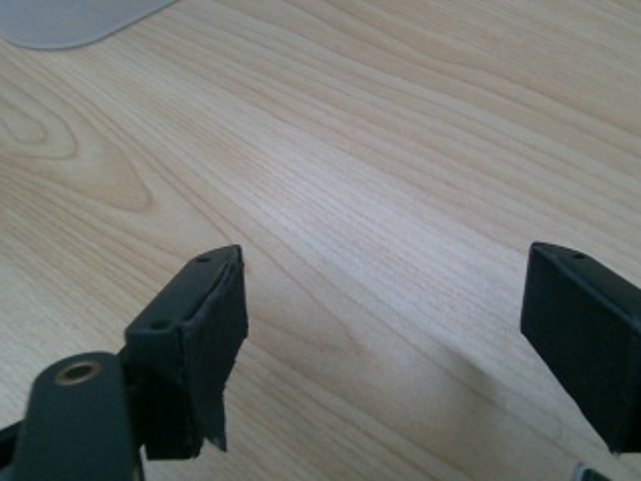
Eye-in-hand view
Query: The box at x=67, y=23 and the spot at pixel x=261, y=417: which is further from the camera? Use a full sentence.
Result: Of the two, the box at x=67, y=23 and the spot at pixel x=261, y=417, the farther is the box at x=67, y=23.
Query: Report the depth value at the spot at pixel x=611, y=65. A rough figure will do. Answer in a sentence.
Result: The distance from the camera to the spot at pixel x=611, y=65 comes out to 0.18 meters.
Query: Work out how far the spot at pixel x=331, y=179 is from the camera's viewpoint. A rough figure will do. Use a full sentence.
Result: Measured from the camera, the spot at pixel x=331, y=179 is 0.15 meters away.
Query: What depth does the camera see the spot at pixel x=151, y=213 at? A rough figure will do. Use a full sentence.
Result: The camera depth at the spot at pixel x=151, y=213 is 0.14 meters.
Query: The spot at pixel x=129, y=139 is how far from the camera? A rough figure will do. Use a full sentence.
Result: The estimated depth of the spot at pixel x=129, y=139 from the camera is 0.16 meters.
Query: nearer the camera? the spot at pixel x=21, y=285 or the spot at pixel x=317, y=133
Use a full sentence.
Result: Between the spot at pixel x=21, y=285 and the spot at pixel x=317, y=133, the lens is nearest to the spot at pixel x=21, y=285.
